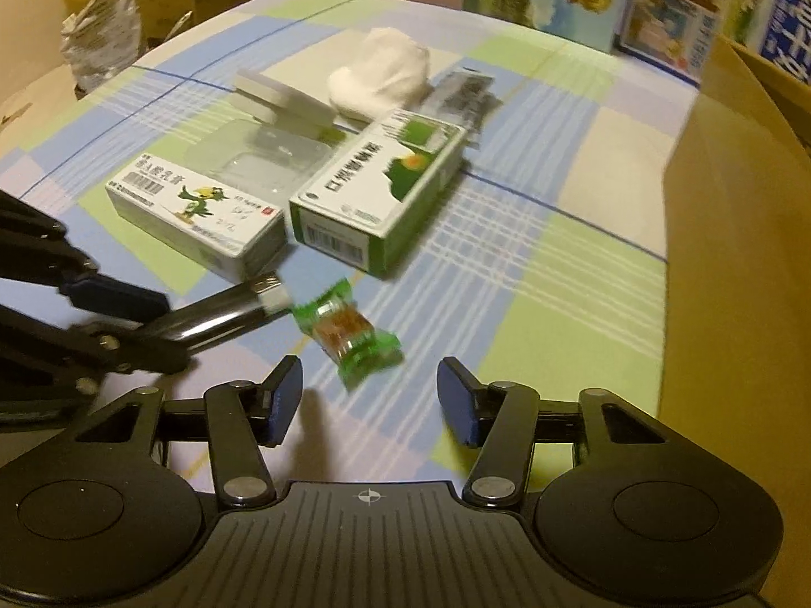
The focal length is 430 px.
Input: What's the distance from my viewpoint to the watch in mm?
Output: I can't find the watch in this picture.
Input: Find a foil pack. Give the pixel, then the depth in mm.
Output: <459, 94>, 289 mm
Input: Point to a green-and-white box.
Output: <375, 195>
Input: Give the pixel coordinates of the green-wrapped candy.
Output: <348, 333>
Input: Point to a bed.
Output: I don't see any bed in this image.
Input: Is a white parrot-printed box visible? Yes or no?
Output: yes
